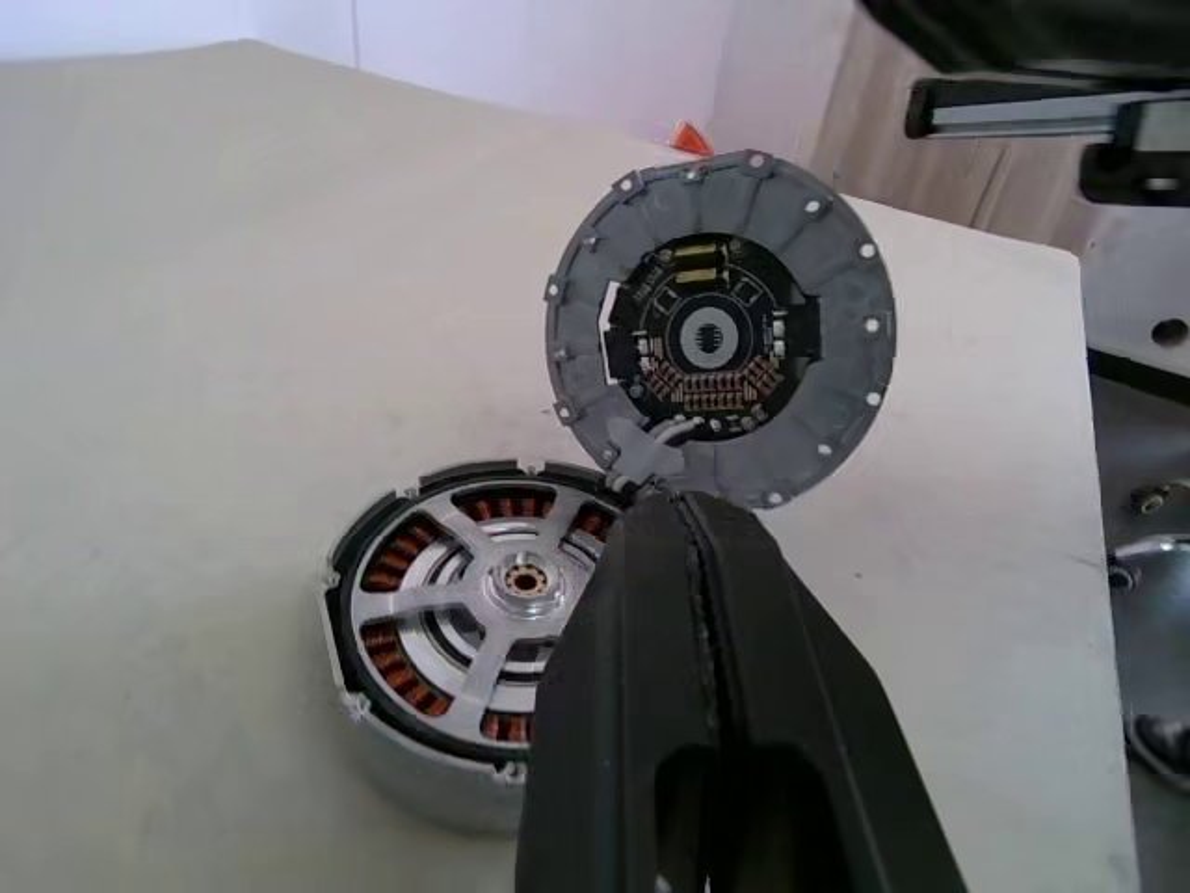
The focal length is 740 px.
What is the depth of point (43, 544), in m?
0.18
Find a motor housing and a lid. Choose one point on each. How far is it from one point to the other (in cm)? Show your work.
Motor housing: pixel (402, 754), depth ≈ 13.8 cm
Lid: pixel (817, 278), depth ≈ 15.5 cm
Difference in the image plane ≈ 12.6 cm
Depth difference = 15.5 − 13.8 = 1.7 cm
Straight-line distance = √(difference in the image plane² + depth difference²) = √(12.6² + 1.7²) = 12.7 cm
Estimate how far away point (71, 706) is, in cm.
15.4
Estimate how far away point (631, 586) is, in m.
0.07
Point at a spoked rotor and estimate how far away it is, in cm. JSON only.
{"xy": [504, 581], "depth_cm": 16.1}
